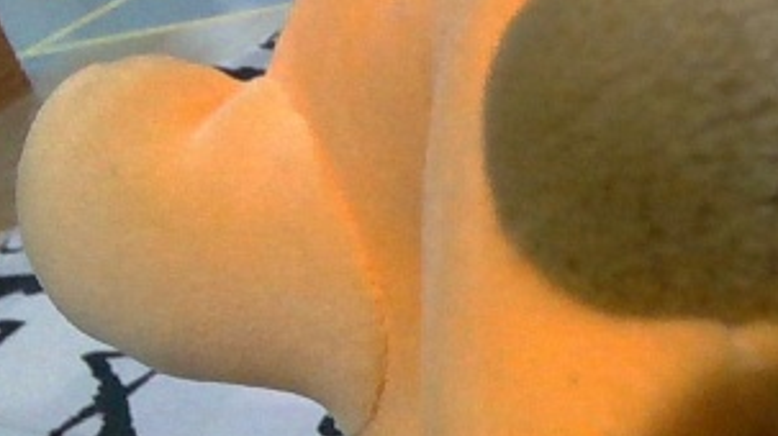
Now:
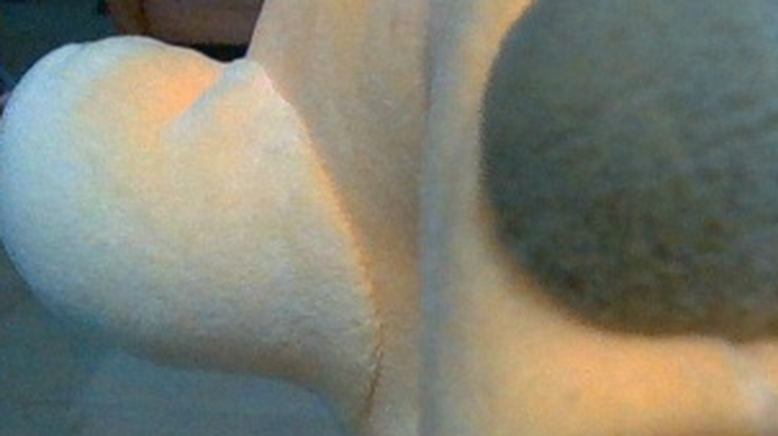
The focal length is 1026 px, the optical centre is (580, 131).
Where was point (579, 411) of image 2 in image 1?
moved
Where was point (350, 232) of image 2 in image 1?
moved
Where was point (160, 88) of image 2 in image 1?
moved
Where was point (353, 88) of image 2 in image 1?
moved
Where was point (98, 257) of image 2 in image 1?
moved
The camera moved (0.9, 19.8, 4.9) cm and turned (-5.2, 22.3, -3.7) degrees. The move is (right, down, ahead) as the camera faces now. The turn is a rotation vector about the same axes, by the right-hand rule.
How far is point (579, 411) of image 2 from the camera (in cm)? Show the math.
Match in image 1: it moved, so can't triangulate
Depth ≈ 5.3 cm
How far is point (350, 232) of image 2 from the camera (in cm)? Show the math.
Match in image 1: it moved, so can't triangulate
Depth ≈ 11.5 cm
